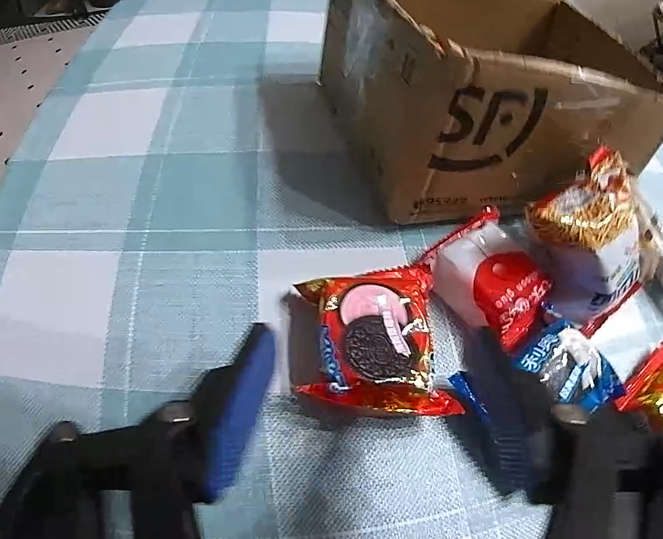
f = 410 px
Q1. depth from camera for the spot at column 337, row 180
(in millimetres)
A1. I'd estimate 239 mm.

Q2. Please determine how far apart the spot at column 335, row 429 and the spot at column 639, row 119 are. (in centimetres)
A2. It comes to 23.2 cm.

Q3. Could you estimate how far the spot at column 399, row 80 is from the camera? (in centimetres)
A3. It's roughly 17.1 cm from the lens.

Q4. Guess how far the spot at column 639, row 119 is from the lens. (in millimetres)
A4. The camera is 175 mm from the spot at column 639, row 119.

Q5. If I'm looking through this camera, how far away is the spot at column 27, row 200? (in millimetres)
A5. Maybe 204 mm.

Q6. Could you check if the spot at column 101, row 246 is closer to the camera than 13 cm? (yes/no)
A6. no

